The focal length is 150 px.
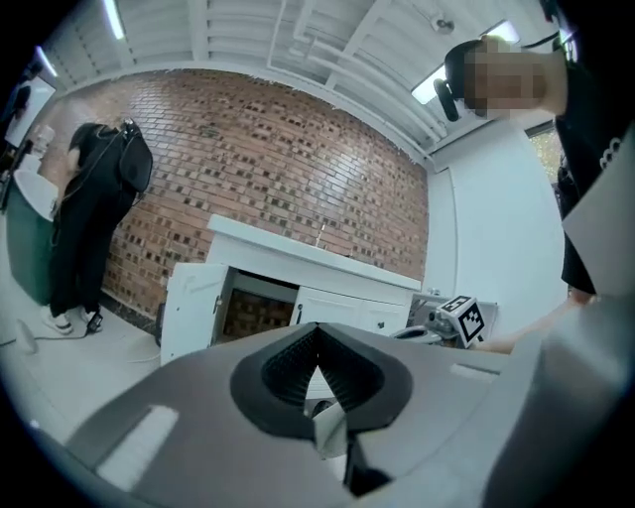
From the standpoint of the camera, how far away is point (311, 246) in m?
0.525

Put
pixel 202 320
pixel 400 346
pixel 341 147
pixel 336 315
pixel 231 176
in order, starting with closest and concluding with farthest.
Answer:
pixel 400 346, pixel 202 320, pixel 336 315, pixel 231 176, pixel 341 147

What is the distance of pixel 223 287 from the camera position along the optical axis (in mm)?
523

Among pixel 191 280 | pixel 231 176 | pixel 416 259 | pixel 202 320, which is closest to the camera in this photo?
pixel 191 280

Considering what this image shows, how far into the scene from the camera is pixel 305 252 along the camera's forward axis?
516 mm

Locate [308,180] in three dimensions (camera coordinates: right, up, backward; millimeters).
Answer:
(-76, 549, -1107)

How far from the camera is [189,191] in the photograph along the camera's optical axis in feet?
2.608

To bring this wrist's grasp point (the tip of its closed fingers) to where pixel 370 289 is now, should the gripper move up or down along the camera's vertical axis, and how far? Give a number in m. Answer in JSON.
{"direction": "down", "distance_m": 0.125}

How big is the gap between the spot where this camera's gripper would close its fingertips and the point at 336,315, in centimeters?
52.5

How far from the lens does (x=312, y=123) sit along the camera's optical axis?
1.174 m

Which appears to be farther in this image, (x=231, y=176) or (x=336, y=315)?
(x=231, y=176)

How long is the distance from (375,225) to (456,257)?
0.955 meters

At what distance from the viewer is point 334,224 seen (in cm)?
115.8

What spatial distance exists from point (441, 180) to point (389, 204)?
1057mm

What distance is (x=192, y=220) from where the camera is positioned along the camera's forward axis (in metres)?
0.800

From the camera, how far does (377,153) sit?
1.442 m

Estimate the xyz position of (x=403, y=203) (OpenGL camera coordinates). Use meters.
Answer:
(0.952, 0.516, -1.497)

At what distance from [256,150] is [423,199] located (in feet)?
6.480

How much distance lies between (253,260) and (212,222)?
0.604ft

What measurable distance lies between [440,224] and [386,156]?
40.83 inches

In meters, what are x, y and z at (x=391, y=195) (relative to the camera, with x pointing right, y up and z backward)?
(0.775, 0.572, -1.434)

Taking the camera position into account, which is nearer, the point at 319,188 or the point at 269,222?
the point at 269,222

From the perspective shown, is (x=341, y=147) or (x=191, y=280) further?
(x=341, y=147)

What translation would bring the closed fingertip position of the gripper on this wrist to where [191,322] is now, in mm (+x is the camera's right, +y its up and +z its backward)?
(-295, -113, -153)

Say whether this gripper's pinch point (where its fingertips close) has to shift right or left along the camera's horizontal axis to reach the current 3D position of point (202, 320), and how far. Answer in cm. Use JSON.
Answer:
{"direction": "left", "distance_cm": 32.8}

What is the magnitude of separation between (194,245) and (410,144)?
9.175 feet

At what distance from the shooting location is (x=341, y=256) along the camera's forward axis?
0.565m
